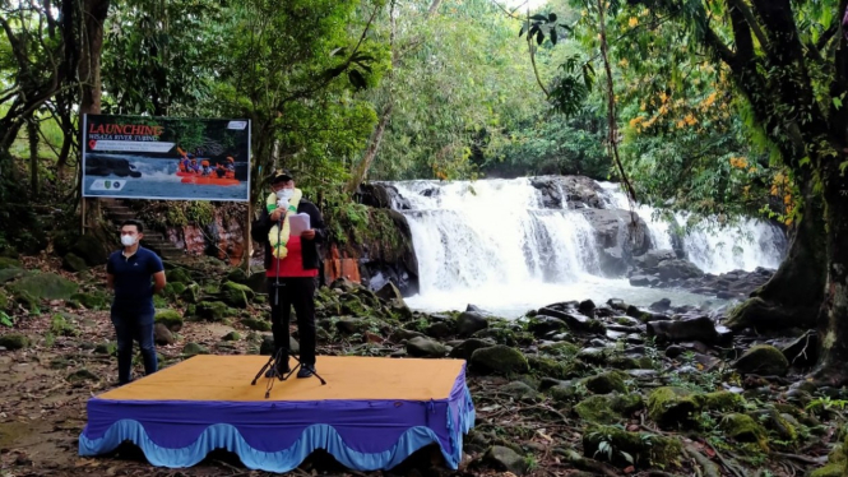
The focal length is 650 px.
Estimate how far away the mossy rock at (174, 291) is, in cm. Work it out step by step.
Endpoints: (160, 293), (186, 285)
Real size ≈ 42.9 cm
Apparent size = √((186 - 160)² + (293 - 285)²) = 27 px
Depth = focal length · real size / apparent size = 650 · 42.9 / 27 = 1032.8 cm
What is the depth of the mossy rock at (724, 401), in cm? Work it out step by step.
Endpoints: (700, 401), (742, 399)
Real size ≈ 37.2 cm
Apparent size = √((742 - 700)² + (401 - 399)²) = 42 px
Depth = focal length · real size / apparent size = 650 · 37.2 / 42 = 575.7 cm
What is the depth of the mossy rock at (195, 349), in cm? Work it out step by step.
Endpoints: (182, 352), (208, 349)
Real size ≈ 27.9 cm
Apparent size = √((208 - 182)² + (352 - 349)²) = 26 px
Depth = focal length · real size / apparent size = 650 · 27.9 / 26 = 697.5 cm
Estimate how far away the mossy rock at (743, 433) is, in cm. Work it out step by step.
Endpoints: (719, 423), (767, 439)
Real size ≈ 39.2 cm
Apparent size = √((767 - 719)² + (439 - 423)²) = 51 px
Depth = focal length · real size / apparent size = 650 · 39.2 / 51 = 499.6 cm
